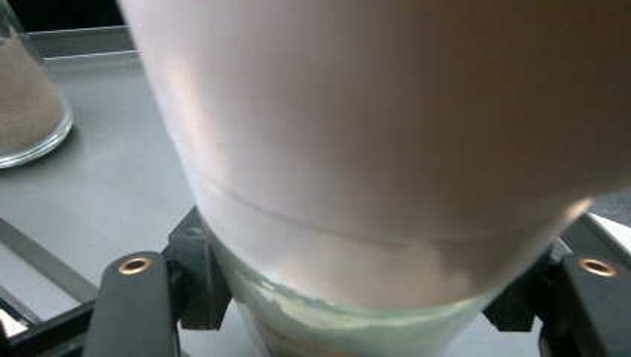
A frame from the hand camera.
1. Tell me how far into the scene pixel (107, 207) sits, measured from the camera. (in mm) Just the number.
170
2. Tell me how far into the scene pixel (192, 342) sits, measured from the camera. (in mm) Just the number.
92
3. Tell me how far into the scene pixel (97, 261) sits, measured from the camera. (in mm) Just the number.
149
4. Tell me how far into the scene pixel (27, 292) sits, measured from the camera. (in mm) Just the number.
116
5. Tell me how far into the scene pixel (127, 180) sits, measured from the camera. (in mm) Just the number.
184
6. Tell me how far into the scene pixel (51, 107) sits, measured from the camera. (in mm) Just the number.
189
